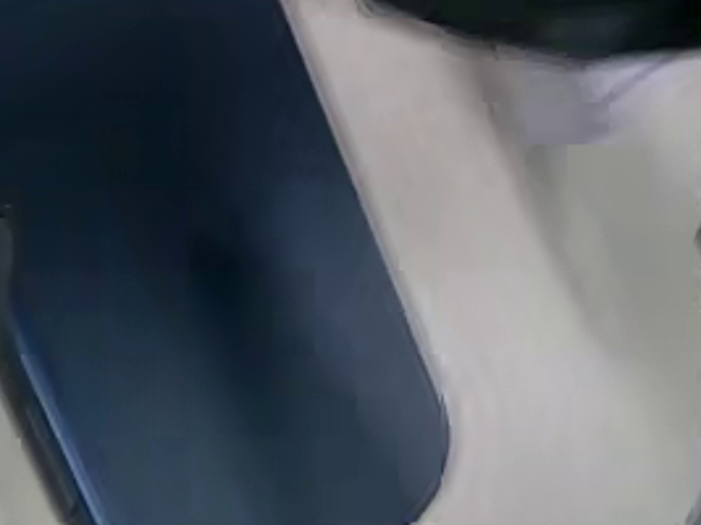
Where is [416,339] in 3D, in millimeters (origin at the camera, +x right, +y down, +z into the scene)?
(12, 15, 205)

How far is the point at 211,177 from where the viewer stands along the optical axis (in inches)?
6.43

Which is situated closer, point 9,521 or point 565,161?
point 9,521

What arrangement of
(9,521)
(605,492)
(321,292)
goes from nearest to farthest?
1. (9,521)
2. (321,292)
3. (605,492)

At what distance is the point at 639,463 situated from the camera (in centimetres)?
27.9

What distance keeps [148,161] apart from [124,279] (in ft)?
0.061

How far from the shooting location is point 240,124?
170 millimetres

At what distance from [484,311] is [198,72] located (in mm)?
95

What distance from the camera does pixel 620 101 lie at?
273mm

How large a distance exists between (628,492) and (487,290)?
0.247ft

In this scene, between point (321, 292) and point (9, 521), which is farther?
point (321, 292)

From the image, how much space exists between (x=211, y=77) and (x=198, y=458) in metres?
0.060

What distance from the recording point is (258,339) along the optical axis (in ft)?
0.551

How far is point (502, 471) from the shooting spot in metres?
0.227

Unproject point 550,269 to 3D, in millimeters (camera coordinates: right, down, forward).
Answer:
(48, 1, 257)

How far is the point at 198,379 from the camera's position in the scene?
158mm

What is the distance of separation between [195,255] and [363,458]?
2.02 inches

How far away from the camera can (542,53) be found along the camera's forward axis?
0.573 feet

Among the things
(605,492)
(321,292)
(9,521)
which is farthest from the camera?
(605,492)

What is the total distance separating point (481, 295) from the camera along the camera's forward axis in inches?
9.09

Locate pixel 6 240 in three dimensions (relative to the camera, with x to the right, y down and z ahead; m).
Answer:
(-0.034, -0.002, 0.099)

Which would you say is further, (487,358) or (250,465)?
(487,358)

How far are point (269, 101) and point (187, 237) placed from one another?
32 mm
